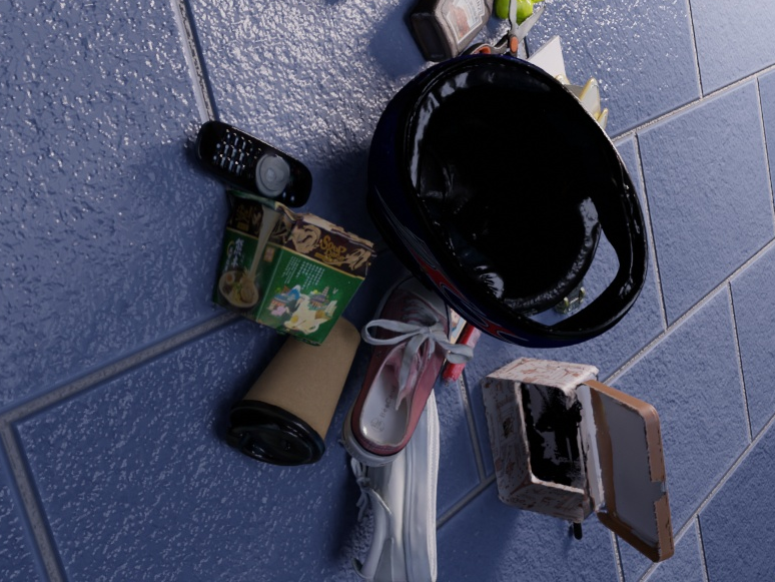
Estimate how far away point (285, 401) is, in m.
0.810
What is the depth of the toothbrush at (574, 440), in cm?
125.4
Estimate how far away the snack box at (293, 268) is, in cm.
83.7
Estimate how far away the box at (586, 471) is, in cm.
106.8
